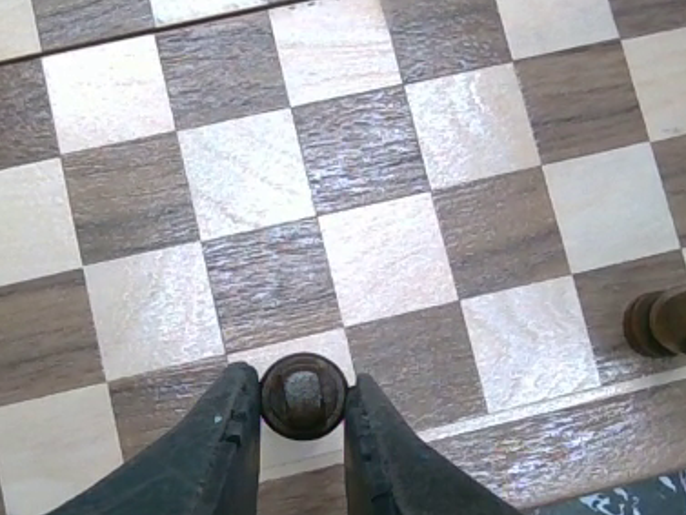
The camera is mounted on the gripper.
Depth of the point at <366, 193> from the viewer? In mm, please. About 206 millimeters.
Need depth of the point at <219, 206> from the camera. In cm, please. About 20.3 centimeters.
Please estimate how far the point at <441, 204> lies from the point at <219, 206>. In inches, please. About 2.3 inches.
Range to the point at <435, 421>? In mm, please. About 198 millimeters.
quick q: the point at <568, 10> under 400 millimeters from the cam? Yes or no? Yes.
